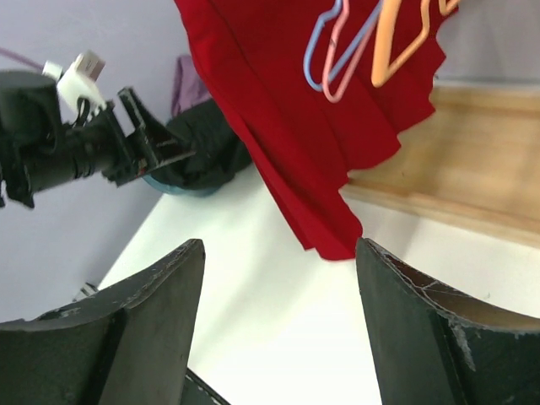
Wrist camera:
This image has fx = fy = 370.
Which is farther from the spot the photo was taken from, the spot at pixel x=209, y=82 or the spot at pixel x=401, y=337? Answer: the spot at pixel x=209, y=82
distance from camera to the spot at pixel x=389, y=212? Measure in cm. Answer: 61.6 centimeters
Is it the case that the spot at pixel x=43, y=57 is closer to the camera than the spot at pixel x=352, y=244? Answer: no
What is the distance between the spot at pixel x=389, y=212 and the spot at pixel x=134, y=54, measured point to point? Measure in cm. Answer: 66.2 centimeters
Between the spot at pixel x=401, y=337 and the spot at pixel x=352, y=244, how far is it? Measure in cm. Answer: 42.6 centimeters
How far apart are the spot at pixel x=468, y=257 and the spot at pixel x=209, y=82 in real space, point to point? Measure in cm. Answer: 43.0 centimeters
